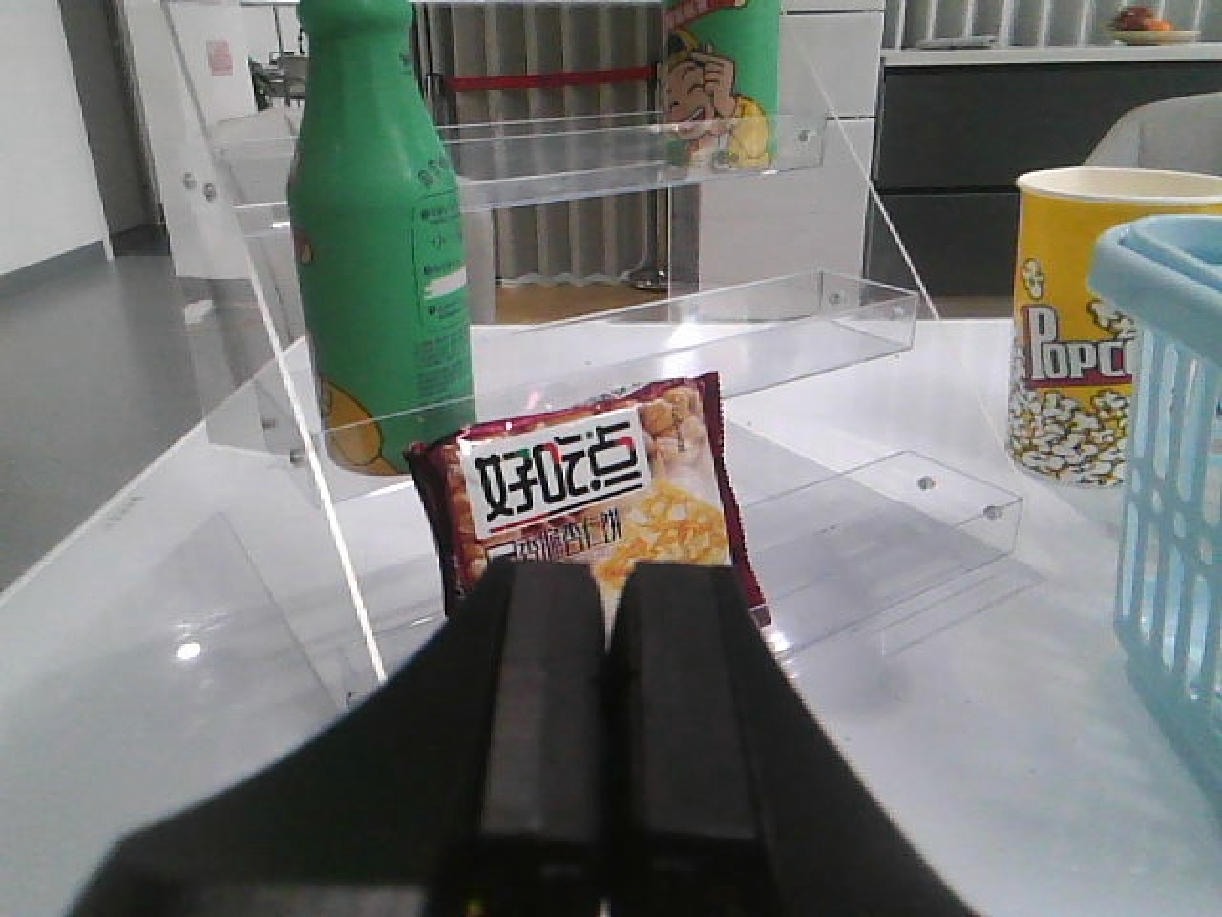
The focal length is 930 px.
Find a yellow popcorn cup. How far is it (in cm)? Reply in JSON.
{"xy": [1075, 344], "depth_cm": 54.6}
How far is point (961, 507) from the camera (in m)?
0.562
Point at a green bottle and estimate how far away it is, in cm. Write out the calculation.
Location: (375, 214)
Edges: (294, 242), (461, 226)
Apparent span = √((461 - 294)² + (242 - 226)²) = 168 px
Actual span ≈ 6.4 cm
Depth = focal length · actual span / apparent span = 930 · 6.4 / 168 = 35.4 cm
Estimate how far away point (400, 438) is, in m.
0.373
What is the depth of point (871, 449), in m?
0.643
